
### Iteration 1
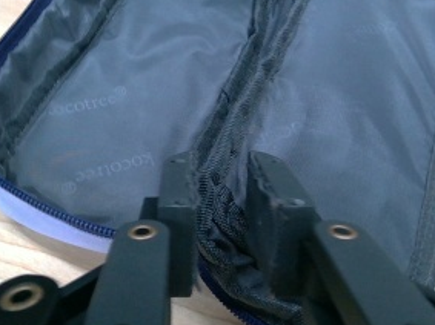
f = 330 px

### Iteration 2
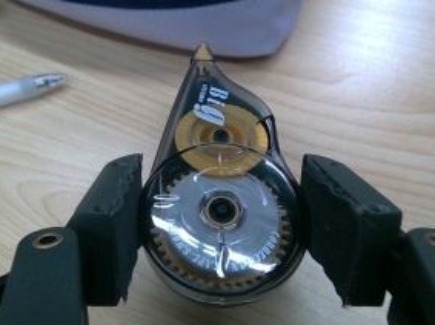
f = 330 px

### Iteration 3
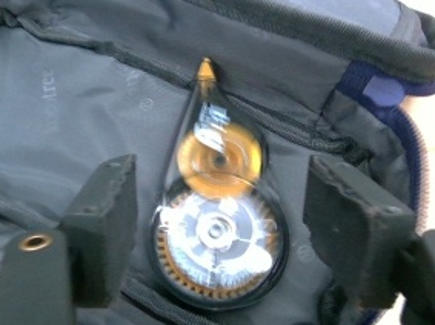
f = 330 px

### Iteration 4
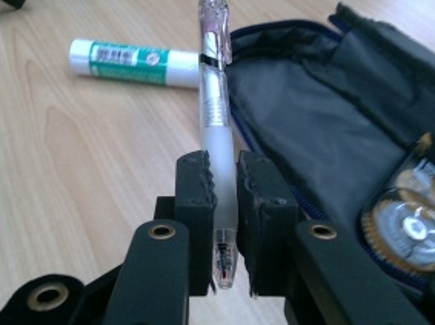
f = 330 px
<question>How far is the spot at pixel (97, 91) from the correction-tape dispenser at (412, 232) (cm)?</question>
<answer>21.6</answer>
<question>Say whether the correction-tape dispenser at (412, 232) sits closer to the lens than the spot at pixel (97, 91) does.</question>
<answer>Yes.</answer>
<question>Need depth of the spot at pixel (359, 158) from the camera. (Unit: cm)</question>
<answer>22.0</answer>
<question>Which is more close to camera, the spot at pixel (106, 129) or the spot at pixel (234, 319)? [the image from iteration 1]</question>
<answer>spot at pixel (234, 319)</answer>
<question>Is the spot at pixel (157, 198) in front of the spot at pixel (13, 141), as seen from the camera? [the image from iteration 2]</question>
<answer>Yes.</answer>
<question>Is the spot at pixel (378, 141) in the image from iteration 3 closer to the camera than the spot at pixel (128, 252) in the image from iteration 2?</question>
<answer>No.</answer>
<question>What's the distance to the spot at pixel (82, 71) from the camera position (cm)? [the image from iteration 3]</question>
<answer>16.1</answer>
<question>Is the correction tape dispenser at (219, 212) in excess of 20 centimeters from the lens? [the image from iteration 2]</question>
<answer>No.</answer>
